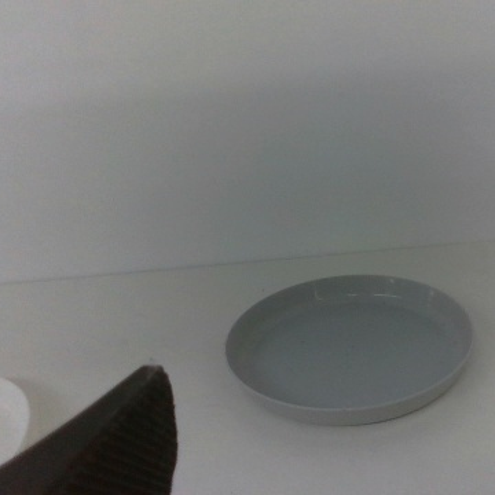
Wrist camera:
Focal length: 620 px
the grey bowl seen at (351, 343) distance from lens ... 0.493 meters
